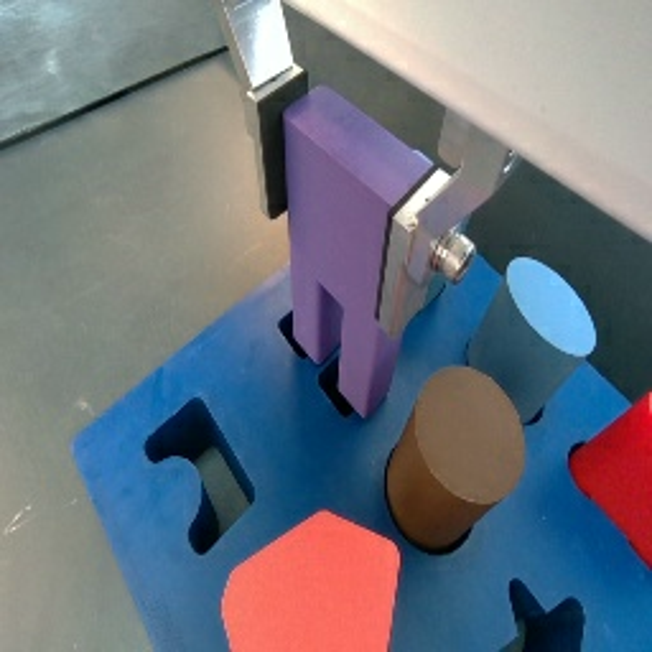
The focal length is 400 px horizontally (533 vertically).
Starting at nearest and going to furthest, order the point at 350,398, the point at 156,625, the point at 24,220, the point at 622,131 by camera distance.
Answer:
the point at 622,131
the point at 156,625
the point at 350,398
the point at 24,220

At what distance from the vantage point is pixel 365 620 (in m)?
0.116

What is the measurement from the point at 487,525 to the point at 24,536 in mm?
238

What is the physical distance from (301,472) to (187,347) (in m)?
0.079

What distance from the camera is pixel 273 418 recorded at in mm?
196

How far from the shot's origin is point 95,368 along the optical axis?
0.842ft

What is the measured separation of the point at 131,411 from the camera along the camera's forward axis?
19.3 centimetres

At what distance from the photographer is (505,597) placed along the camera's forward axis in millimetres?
167

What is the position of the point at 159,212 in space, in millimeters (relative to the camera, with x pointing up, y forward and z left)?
(68, 317, 128)

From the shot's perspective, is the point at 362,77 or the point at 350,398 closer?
the point at 350,398

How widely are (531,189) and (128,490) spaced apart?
0.271 meters

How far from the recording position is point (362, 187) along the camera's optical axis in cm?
11.9

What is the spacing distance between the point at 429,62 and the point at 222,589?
0.160 meters

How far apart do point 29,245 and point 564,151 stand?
13.61 inches

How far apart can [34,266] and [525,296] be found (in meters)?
0.320

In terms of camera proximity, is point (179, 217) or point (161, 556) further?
point (179, 217)

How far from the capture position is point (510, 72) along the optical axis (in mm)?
67

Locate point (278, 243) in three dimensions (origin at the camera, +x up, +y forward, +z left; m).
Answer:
(0.048, 0.311, 0.031)

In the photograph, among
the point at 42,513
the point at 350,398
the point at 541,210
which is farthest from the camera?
the point at 541,210

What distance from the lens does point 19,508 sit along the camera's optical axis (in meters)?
0.218

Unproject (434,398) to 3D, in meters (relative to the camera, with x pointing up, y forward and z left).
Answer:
(-0.021, 0.149, -0.043)

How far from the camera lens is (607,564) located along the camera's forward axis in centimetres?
17.5

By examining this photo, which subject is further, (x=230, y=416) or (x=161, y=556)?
(x=230, y=416)
